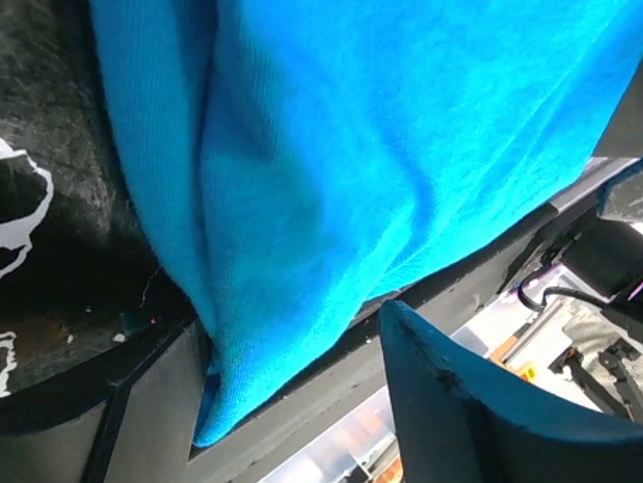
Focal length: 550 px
The surface at 510,455 lies at roughly 6.5 centimetres from the camera.
Subtracting the depth of the surface at 51,66 from that of the surface at 58,362 gives 4.8 centimetres.
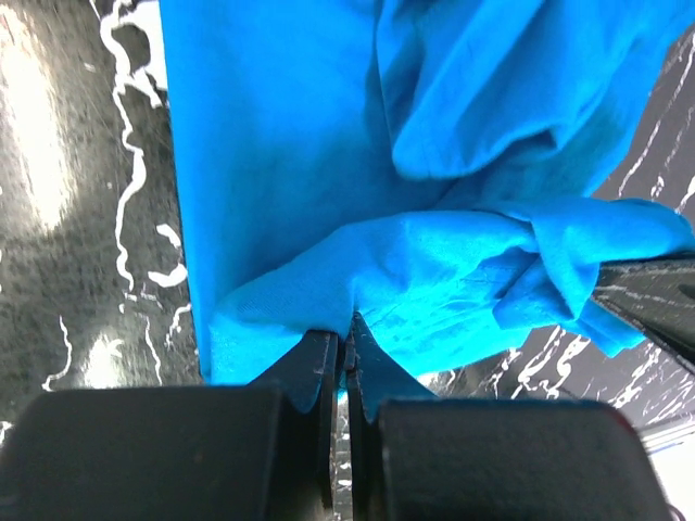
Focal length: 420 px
The surface at 92,28 lies at roughly 12.1 centimetres from the camera.
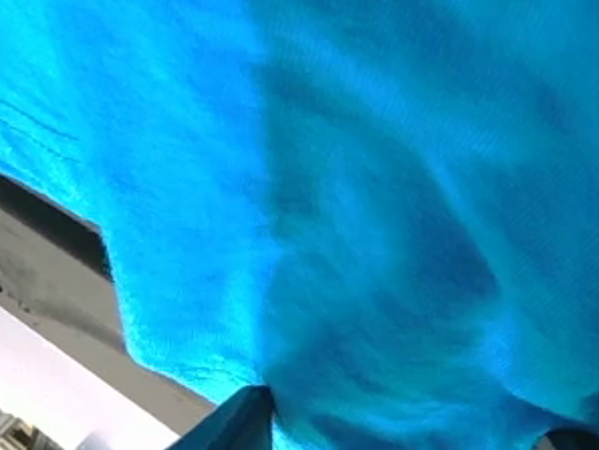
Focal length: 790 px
The surface at 192,333 lies at roughly 13.8 centimetres from the camera.
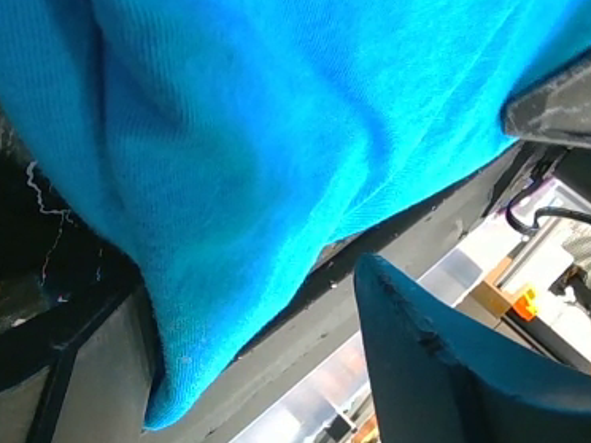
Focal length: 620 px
The surface at 363,75 lies at roughly 11.9 centimetres from the camera.
